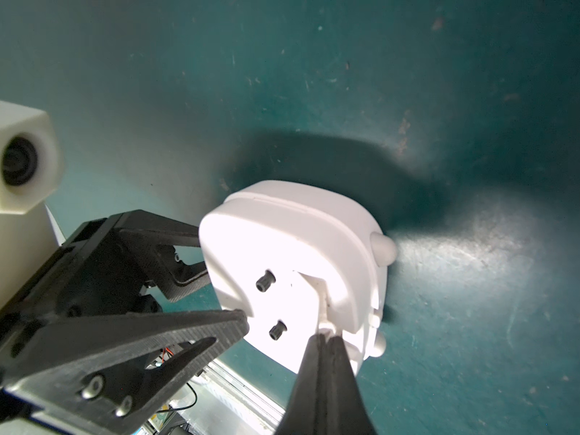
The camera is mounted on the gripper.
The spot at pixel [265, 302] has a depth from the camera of 4.8 in.
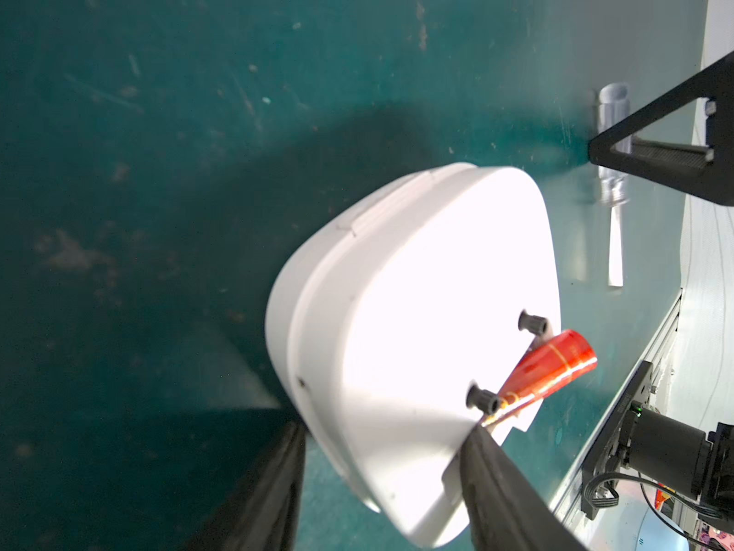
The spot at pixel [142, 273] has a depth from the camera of 2.6 in.
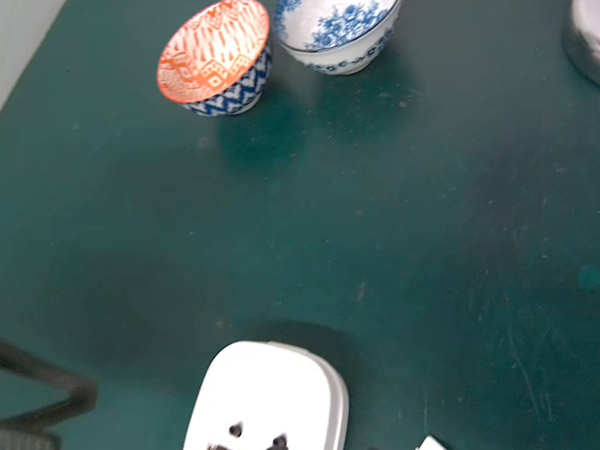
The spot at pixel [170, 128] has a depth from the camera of 17.2 in.
